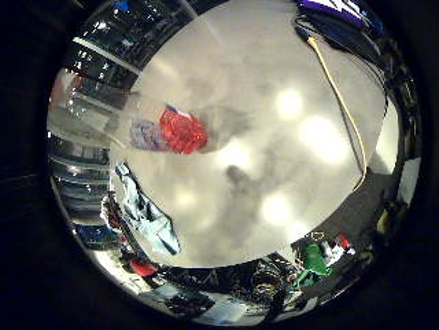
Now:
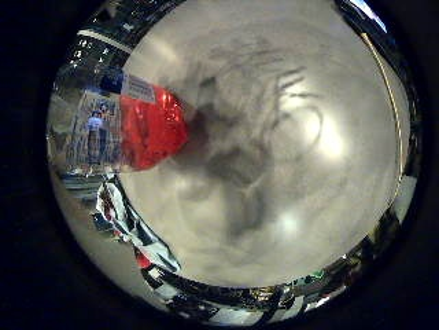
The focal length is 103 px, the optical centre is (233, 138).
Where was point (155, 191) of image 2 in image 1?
[168, 167]
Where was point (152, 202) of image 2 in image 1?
[164, 177]
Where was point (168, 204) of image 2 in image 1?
[176, 172]
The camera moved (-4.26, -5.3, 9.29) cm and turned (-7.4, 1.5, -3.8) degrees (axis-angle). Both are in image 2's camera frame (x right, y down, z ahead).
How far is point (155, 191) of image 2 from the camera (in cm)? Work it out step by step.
Match in image 1: (168, 167)
Lens distortion: too large to triangulate
Depth ≈ 12.4 cm
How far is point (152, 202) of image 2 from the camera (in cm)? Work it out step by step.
Match in image 1: (164, 177)
Lens distortion: too large to triangulate
Depth ≈ 12.7 cm
